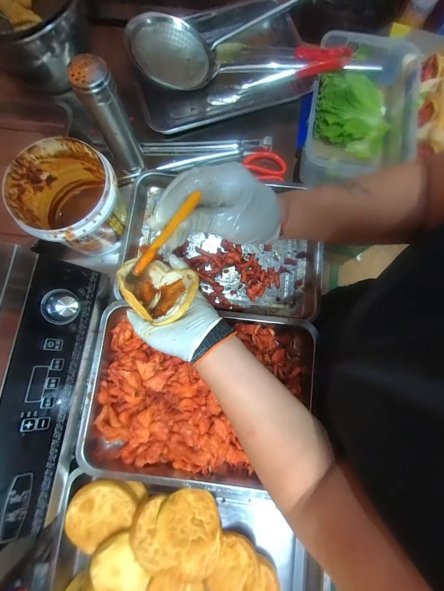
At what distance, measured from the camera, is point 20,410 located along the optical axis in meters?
0.394

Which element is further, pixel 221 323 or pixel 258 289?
pixel 258 289

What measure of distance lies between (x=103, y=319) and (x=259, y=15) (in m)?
0.768

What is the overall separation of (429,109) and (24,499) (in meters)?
1.118

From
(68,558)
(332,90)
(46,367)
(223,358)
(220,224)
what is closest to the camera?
(220,224)

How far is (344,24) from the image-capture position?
1376 millimetres

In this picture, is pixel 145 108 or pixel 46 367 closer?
pixel 46 367

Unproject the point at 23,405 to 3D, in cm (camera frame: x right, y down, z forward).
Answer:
(-29.3, 16.3, 39.8)

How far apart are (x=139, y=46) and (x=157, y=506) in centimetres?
88.6

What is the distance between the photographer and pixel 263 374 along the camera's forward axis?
1.061ft

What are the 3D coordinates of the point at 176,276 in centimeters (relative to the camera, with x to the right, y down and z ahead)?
(-6.6, -2.7, 38.9)

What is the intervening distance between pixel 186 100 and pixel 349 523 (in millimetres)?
778

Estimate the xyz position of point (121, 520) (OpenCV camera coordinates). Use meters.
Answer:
(-0.168, 0.378, 0.451)

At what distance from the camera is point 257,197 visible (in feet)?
0.881

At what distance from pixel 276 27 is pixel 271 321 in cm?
70.2

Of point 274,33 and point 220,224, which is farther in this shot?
point 274,33

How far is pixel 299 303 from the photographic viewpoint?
0.542m

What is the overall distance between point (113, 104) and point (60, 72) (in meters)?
0.283

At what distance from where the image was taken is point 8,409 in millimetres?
383

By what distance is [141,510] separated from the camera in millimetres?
445

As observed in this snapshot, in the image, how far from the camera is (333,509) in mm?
245

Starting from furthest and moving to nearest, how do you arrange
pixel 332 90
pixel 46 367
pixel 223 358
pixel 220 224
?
pixel 332 90 → pixel 46 367 → pixel 223 358 → pixel 220 224

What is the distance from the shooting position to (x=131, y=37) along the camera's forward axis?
1.822 feet
